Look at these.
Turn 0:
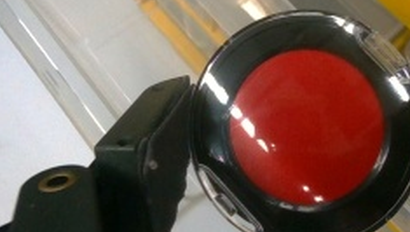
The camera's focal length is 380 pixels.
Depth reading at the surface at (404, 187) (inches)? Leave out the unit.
3.2
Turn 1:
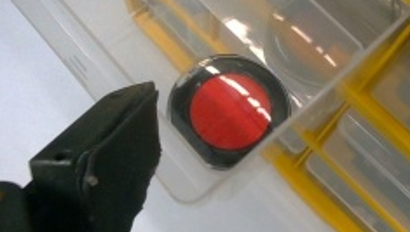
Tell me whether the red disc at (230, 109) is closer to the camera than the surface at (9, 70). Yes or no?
Yes.
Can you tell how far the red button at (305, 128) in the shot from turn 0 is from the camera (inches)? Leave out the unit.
3.3
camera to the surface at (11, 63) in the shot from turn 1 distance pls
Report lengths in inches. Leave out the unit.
18.1
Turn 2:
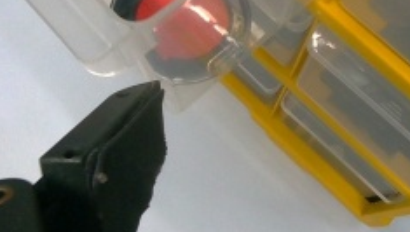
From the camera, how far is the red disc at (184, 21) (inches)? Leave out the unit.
3.9
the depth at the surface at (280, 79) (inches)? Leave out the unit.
10.9
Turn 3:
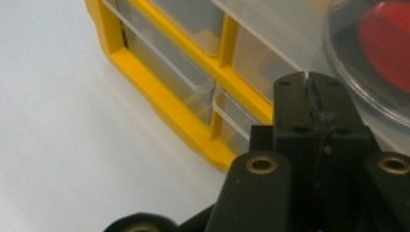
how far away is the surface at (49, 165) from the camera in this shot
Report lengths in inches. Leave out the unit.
12.8
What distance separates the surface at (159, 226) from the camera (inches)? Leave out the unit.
2.5
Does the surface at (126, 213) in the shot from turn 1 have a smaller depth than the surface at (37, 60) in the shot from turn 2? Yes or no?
Yes.
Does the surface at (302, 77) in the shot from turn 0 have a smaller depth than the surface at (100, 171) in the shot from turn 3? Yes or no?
Yes.
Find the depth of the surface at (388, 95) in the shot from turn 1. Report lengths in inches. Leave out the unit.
7.3
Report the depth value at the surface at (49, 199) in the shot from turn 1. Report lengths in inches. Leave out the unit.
2.8
